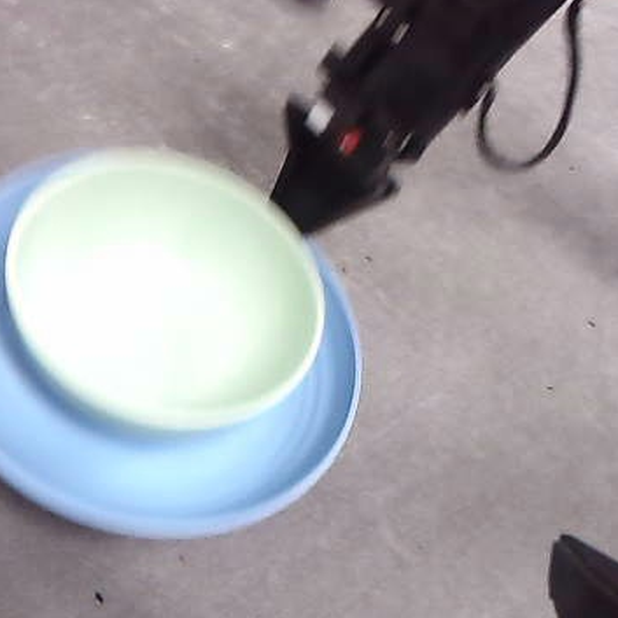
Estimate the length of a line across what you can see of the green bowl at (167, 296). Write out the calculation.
True size ≈ 15.4 cm
Edges: (9, 240), (318, 343)
Size in pixels = √((318 - 9)² + (343 - 240)²) = 326 px
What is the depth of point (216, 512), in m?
0.378
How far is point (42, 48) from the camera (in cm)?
61.6
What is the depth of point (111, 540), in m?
0.381
